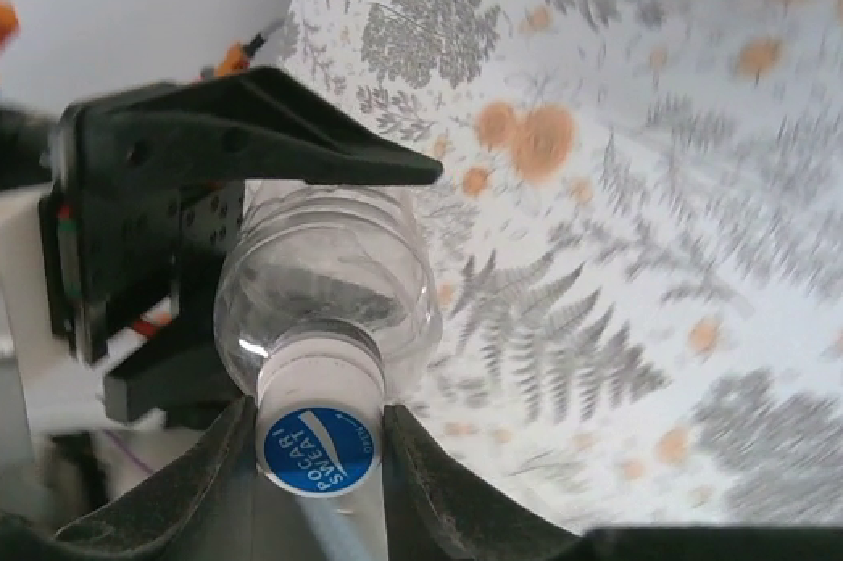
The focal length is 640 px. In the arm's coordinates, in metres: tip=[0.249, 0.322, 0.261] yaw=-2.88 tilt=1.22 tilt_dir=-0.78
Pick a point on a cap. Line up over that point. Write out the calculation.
Cap: at (321, 382)
Spot straight below the gripper: (758, 398)
Error right in the picture: about 0.005 m, ignoring height (the point only appears left of the landing spot because of the viewpoint)
Error up in the picture: about 0.007 m
Picture right, in the arm's axes = (cos(yaw), sin(yaw)) = (cos(-2.88), sin(-2.88)) = (-0.966, -0.259)
Picture up, in the arm's axes = (-sin(yaw), cos(yaw)) = (0.259, -0.966)
Move = error right * picture right + error up * picture up = 0.005 * (-0.966, -0.259) + 0.007 * (0.259, -0.966) = (-0.003, -0.008) m
New position = tip + move = (0.249, 0.322) + (-0.003, -0.008) = (0.246, 0.314) m
Distance to move = sqrt((-0.003)^2 + (-0.008)^2) = 0.009 m
Lined up to begin with (within 0.02 m)? 0.009 < 0.02, so yes
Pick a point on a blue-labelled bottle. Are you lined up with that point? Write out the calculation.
Blue-labelled bottle: at (329, 321)
Spot straight below the gripper: (758, 398)
Error right in the picture: about -0.017 m
Error up in the picture: about 0.023 m
Picture right, in the arm's axes = (cos(yaw), sin(yaw)) = (cos(-2.88), sin(-2.88)) = (-0.966, -0.259)
Picture up, in the arm's axes = (-sin(yaw), cos(yaw)) = (0.259, -0.966)
Move = error right * picture right + error up * picture up = -0.017 * (-0.966, -0.259) + 0.023 * (0.259, -0.966) = (0.022, -0.018) m
New position = tip + move = (0.249, 0.322) + (0.022, -0.018) = (0.271, 0.304) m
Distance to move = sqrt(0.022^2 + (-0.018)^2) = 0.028 m
Lined up (within 0.02 m)? 0.028 >= 0.02, so no
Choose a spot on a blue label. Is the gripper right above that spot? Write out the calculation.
Blue label: at (318, 450)
Spot straight below the gripper: (758, 398)
Error right in the picture: about 0.033 m, ignoring height (the point only appears left of the landing spot because of the viewpoint)
Error up in the picture: about -0.005 m
Picture right, in the arm's axes = (cos(yaw), sin(yaw)) = (cos(-2.88), sin(-2.88)) = (-0.966, -0.259)
Picture up, in the arm's axes = (-sin(yaw), cos(yaw)) = (0.259, -0.966)
Move = error right * picture right + error up * picture up = 0.033 * (-0.966, -0.259) + (-0.005) * (0.259, -0.966) = (-0.033, -0.004) m
New position = tip + move = (0.249, 0.322) + (-0.033, -0.004) = (0.216, 0.318) m
Distance to move = sqrt((-0.033)^2 + (-0.004)^2) = 0.033 m
Lined up (within 0.02 m)? 0.033 >= 0.02, so no
